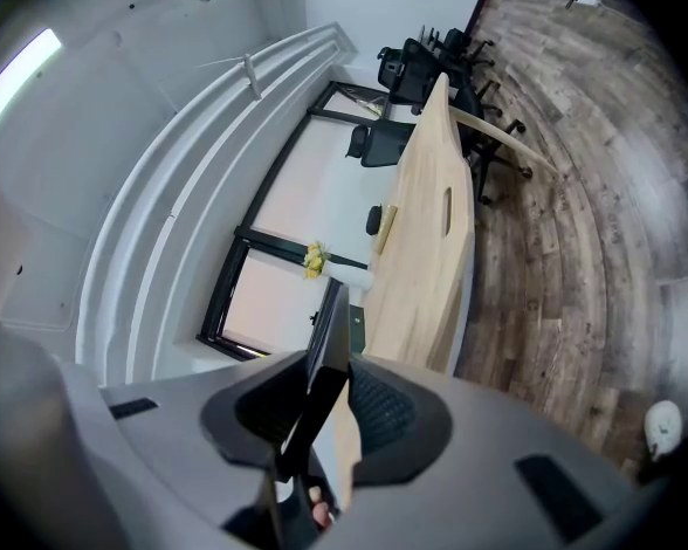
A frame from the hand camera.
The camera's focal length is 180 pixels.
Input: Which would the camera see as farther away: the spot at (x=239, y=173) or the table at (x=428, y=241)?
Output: spot at (x=239, y=173)
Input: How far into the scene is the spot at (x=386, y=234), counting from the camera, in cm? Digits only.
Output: 76.3
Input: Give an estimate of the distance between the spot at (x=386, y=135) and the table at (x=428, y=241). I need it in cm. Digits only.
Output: 134.7
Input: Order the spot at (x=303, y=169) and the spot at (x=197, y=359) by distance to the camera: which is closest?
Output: spot at (x=197, y=359)
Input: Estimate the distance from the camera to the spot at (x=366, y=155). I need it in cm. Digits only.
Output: 123.1
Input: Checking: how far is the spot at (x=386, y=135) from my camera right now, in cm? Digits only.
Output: 119.1
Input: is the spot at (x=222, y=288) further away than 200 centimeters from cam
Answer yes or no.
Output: No.
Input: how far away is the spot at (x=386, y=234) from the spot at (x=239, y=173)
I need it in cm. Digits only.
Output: 121.7
